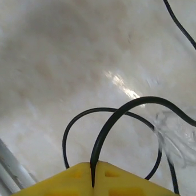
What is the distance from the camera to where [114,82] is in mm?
246

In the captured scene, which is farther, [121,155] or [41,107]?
[41,107]

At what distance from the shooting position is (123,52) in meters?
0.245

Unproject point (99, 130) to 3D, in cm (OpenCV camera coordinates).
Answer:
(0.2, 3.5, 24.6)

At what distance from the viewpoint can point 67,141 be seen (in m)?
0.253

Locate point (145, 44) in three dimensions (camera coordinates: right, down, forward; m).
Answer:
(0.051, -0.058, 0.240)

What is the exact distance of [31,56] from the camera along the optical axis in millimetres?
270

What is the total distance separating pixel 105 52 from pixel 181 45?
0.261ft

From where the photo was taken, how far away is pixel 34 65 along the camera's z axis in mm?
268

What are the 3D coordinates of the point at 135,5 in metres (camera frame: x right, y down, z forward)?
(0.041, -0.102, 0.245)

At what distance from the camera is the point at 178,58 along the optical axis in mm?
232

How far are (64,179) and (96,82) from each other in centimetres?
18.0

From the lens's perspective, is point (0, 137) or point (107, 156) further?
point (0, 137)

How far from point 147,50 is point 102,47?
0.050 meters

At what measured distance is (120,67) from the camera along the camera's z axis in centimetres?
24.5

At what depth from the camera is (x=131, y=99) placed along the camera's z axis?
0.789ft

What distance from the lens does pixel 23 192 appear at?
0.067 metres

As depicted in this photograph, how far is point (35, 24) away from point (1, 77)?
7.9 centimetres

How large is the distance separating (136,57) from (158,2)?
64 mm

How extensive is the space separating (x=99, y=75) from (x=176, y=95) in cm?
8.3

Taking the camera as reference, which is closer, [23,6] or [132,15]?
[132,15]

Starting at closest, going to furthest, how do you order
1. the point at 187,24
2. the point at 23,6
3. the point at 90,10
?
the point at 187,24 → the point at 90,10 → the point at 23,6

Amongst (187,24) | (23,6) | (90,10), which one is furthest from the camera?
(23,6)
